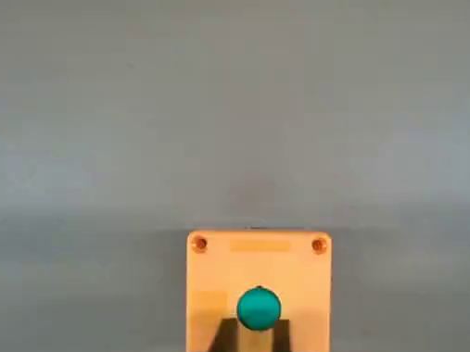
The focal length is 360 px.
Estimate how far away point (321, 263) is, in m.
0.18
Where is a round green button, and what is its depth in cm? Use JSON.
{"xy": [259, 305], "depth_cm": 17.3}
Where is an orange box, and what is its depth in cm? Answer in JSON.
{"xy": [228, 262], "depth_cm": 17.6}
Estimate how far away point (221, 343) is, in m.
0.13
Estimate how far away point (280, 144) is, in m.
0.25
